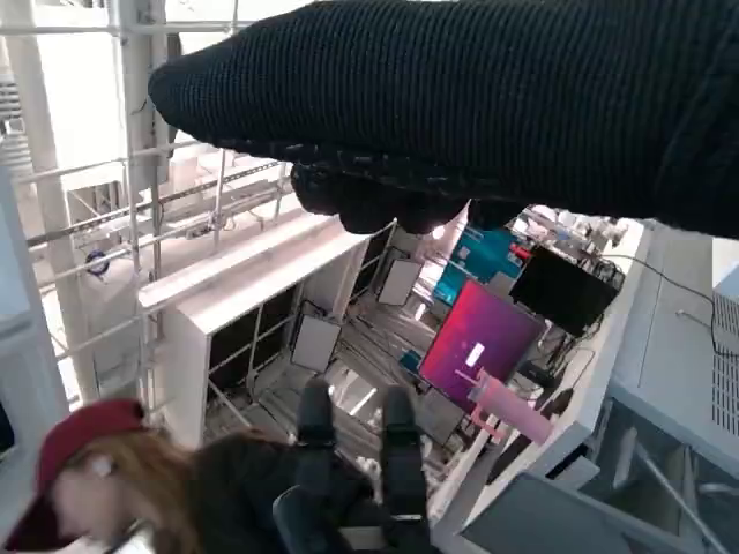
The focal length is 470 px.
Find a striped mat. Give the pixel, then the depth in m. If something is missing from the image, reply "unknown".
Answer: unknown
